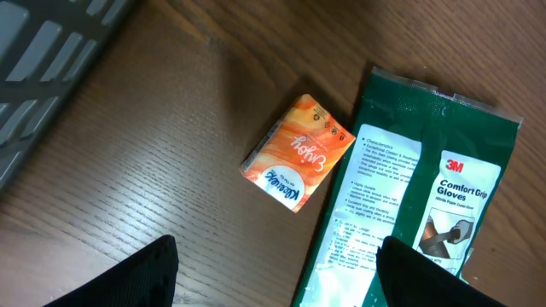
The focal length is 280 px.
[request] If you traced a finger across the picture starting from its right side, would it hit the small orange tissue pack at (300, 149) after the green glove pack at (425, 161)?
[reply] yes
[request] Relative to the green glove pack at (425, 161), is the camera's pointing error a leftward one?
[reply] yes
